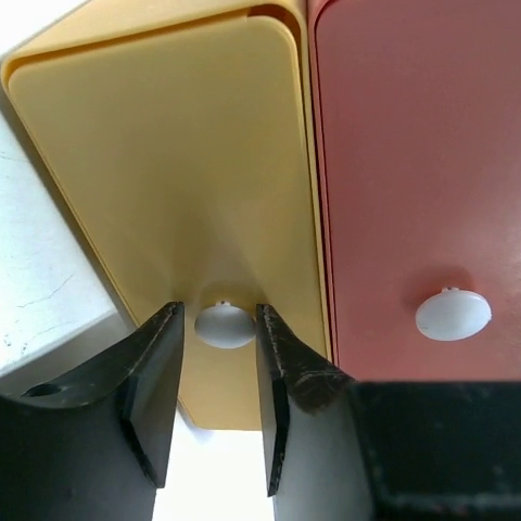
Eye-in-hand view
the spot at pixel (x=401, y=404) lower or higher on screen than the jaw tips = Lower.
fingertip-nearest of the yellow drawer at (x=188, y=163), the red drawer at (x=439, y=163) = The yellow drawer.
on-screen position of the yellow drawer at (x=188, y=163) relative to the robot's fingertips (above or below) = Above.
